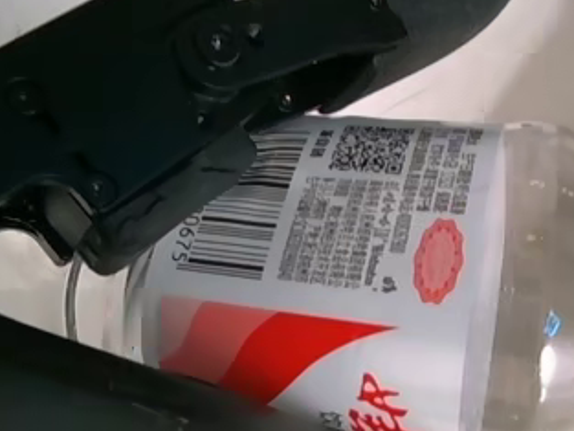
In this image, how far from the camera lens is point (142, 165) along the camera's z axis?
8.1 cm

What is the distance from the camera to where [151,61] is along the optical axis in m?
0.084

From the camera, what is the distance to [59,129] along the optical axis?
78 mm

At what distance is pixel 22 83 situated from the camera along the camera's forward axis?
78 mm

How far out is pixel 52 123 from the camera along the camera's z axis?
7.8 centimetres

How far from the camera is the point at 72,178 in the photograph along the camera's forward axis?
0.078 meters

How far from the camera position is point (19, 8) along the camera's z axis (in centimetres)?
21.2
